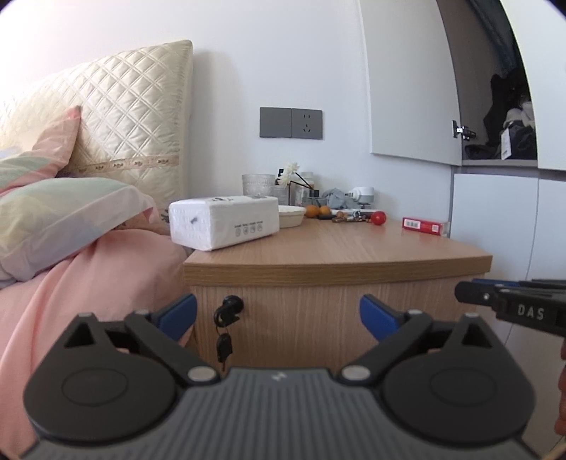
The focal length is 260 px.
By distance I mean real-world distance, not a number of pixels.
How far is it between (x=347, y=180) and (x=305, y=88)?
285 millimetres

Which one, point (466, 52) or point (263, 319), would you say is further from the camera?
point (466, 52)

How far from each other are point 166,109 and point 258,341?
0.525 meters

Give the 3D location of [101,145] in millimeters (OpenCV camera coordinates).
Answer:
(-423, -210, 486)

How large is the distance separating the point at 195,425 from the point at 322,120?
28.71 inches

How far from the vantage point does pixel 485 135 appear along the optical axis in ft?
2.221

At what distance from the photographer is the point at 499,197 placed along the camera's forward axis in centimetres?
52.3

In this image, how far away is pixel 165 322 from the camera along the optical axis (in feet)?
0.322

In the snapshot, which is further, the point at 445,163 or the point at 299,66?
the point at 445,163

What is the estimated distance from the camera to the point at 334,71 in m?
0.636

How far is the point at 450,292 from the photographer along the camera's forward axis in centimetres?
28.9

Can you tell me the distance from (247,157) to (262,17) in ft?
1.488

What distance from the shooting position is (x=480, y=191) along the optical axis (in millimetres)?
603

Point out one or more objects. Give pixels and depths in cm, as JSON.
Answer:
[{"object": "wooden nightstand", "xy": [318, 248], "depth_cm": 32.3}, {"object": "red box", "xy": [425, 225], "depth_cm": 42.5}, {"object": "white tissue pack", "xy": [223, 221], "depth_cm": 29.9}, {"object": "red ball", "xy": [379, 218], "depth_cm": 49.5}, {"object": "key", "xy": [226, 318], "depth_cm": 25.3}]

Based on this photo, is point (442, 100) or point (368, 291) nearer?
point (368, 291)

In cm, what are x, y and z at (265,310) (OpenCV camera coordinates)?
(-1.7, 8.2, 27.8)

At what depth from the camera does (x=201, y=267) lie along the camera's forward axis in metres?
0.255

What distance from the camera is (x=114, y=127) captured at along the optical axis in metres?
0.484
